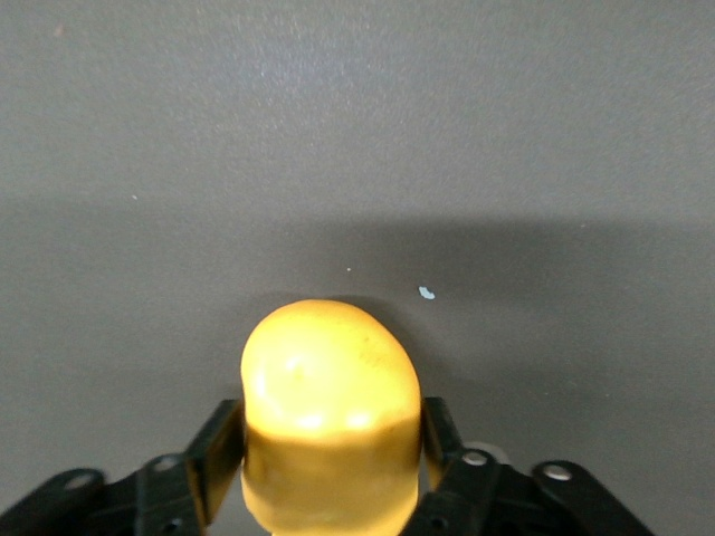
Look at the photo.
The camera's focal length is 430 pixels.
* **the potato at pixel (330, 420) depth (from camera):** 13.1 centimetres
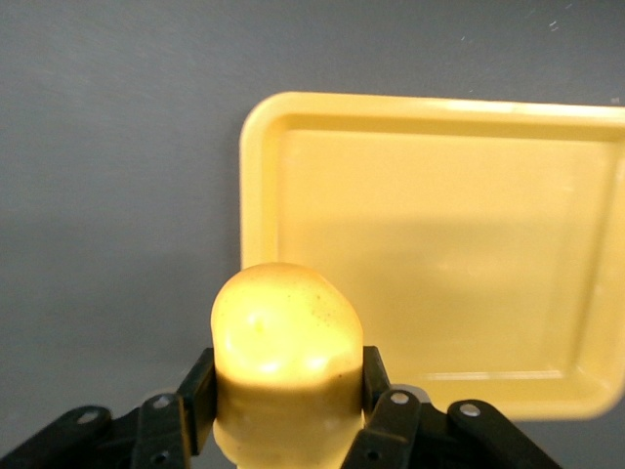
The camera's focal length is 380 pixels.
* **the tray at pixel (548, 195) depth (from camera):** 31.9 centimetres
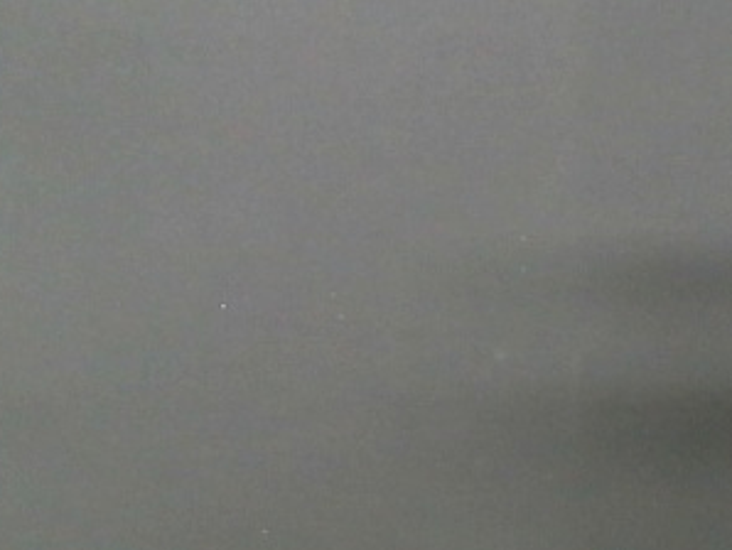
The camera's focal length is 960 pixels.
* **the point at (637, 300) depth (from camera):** 51.8 centimetres
